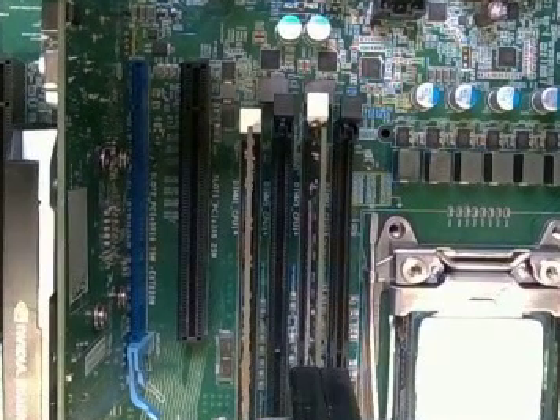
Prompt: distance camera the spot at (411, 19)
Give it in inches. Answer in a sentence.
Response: It's roughly 8.0 inches from the lens.

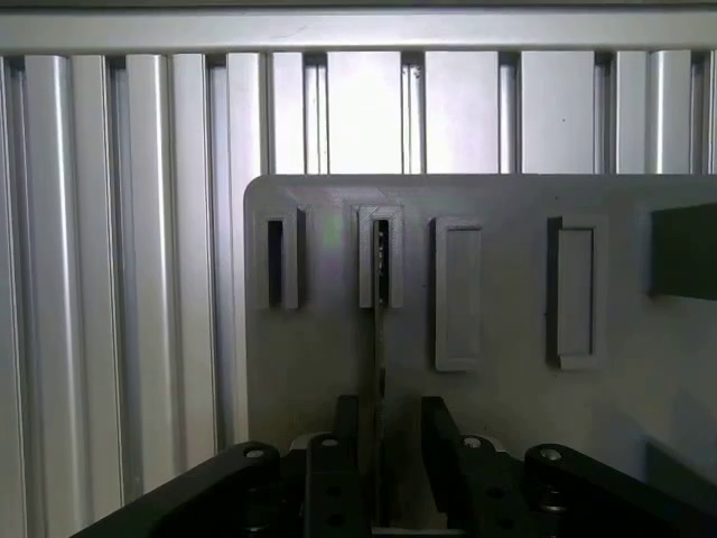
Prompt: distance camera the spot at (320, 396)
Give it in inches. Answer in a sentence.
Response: It's roughly 6.9 inches from the lens.

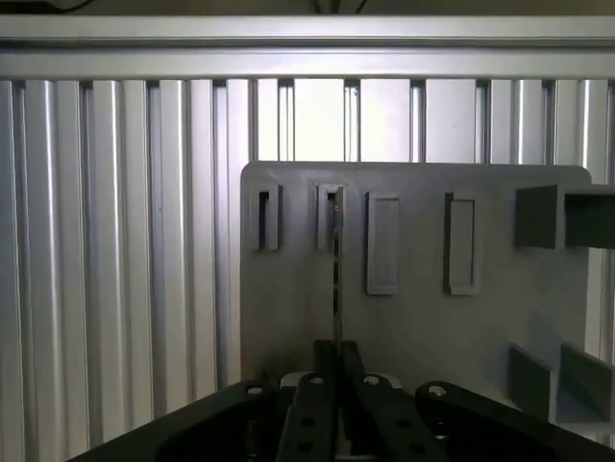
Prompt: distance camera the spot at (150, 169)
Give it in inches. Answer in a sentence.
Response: It's roughly 9.0 inches from the lens.

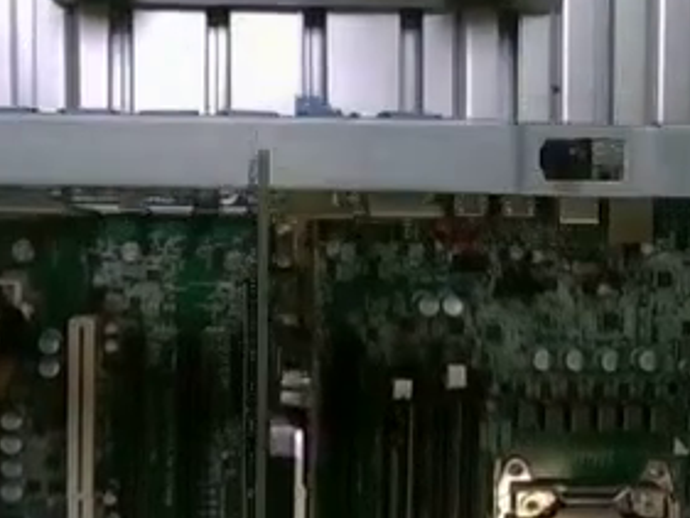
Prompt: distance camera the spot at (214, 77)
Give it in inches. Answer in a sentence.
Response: It's roughly 15.4 inches from the lens.

